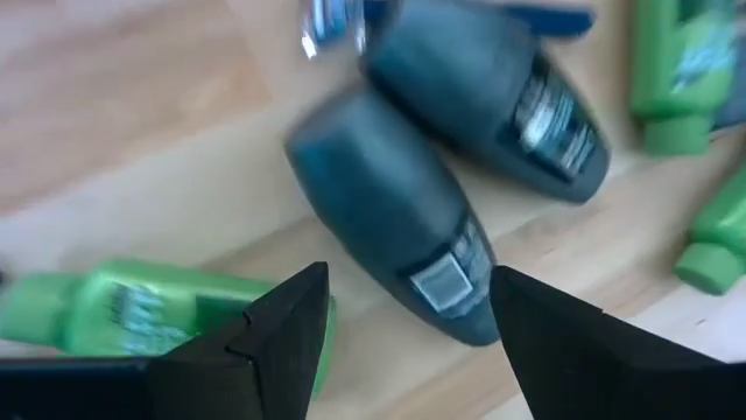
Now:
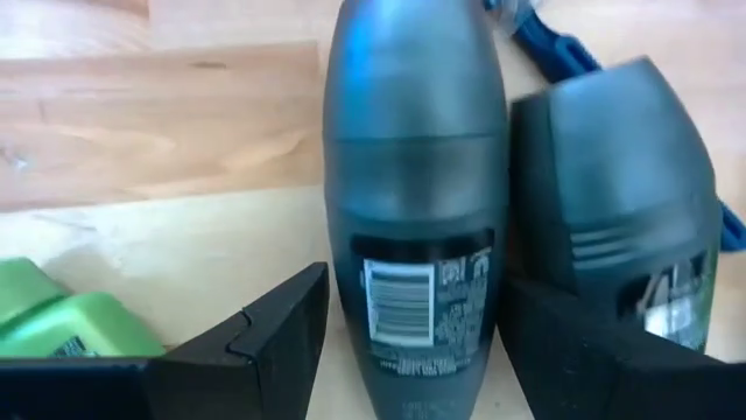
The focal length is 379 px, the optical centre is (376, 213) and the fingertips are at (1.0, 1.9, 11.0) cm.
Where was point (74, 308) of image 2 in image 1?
[102, 273]
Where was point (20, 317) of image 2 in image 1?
[66, 304]
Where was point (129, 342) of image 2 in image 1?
[169, 274]
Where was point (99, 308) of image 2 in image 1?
[123, 265]
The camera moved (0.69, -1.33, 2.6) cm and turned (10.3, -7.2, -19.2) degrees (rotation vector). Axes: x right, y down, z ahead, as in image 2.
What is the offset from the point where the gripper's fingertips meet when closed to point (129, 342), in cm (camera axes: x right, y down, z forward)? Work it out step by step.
Same point in image 1: (169, 274)
Lens distortion: small
With the camera's turn undone = (169, 274) rotated by (-10.3, 7.2, 19.2) degrees = (203, 276)
Parallax in x = 203 - 129 = 74 px
Pixels from centre = 203 - 376 = -173 px
Depth = (focal length * move right - pixels from centre * move ahead) / parallax = (379 * 0.69 - (-173) * 2.6) / 74 = (261.51 - (-449.8)) / 74 = 711.31 / 74 = 9.6 cm
Right of the camera = (x - centre x) * depth / focal length = (129 - 376) * 9.6 / 379 = -6.3 cm
Down from the camera = (y - centre y) * depth / focal length = (342 - 213) * 9.6 / 379 = 3.3 cm
Offset = (right, down, depth) - fingertips = (-6.3, 3.3, 9.6) - (1.0, 1.9, 11.0) = (-7.3, 1.4, -1.4) cm
Between the fingers? no
